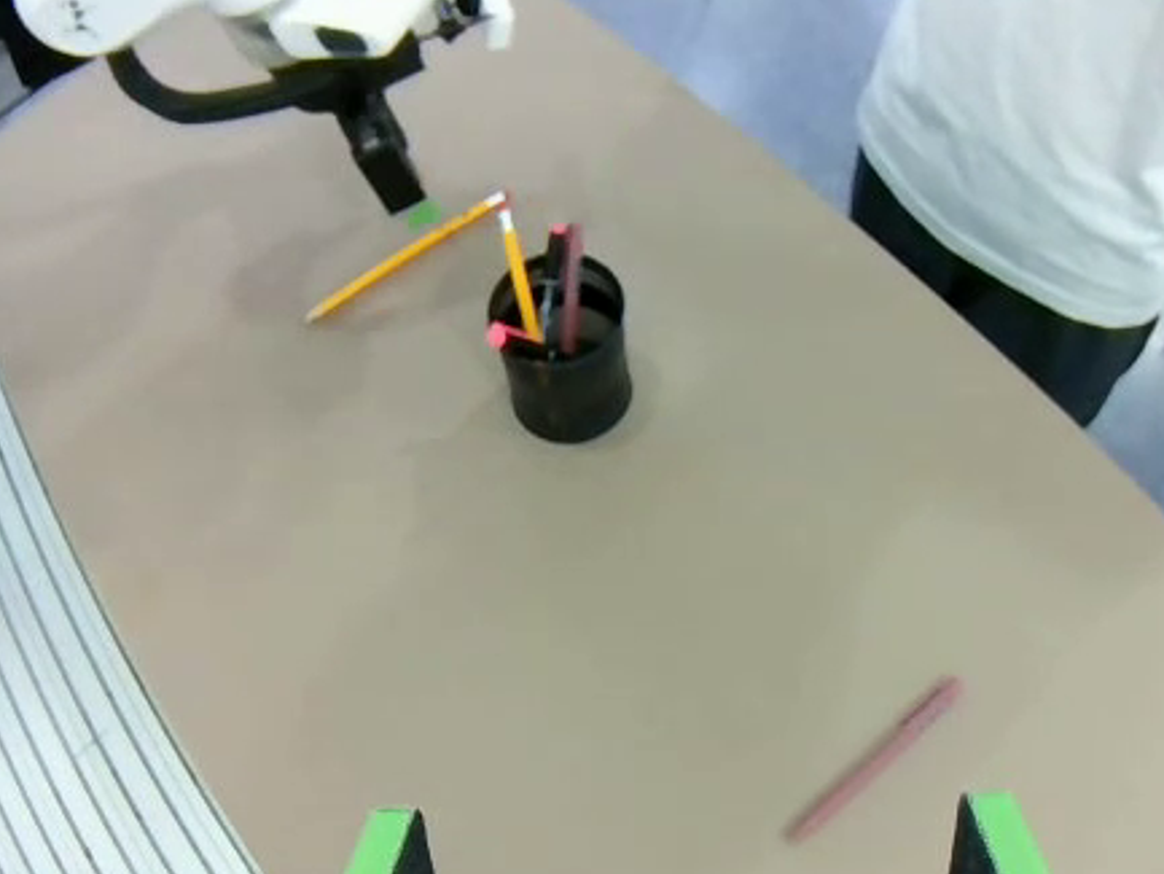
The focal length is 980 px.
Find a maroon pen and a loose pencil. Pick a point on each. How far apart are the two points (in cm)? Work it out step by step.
Maroon pen: pixel (872, 759), depth: about 56.3 cm
Loose pencil: pixel (404, 256), depth: about 69.4 cm
Offset across the image: about 47.0 cm
Depth offset = 69.4 - 56.3 = 13.1 cm
Distance = sqrt(offset across the image^2 + depth offset^2) = sqrt(47.0^2 + 13.1^2) = 48.8 cm
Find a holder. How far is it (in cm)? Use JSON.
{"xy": [571, 377], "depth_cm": 57.1}
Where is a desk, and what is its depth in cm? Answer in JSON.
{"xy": [625, 576], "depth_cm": 60.7}
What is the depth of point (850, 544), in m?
0.613
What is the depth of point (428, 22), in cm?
51.1
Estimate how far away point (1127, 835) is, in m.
0.542
